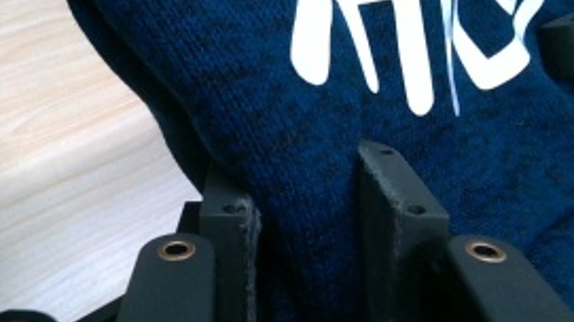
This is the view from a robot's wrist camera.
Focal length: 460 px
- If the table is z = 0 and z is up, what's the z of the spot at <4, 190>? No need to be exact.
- ~0 centimeters
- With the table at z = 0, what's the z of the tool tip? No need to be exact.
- ~18 centimeters
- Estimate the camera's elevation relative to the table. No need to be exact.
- ~27 centimeters
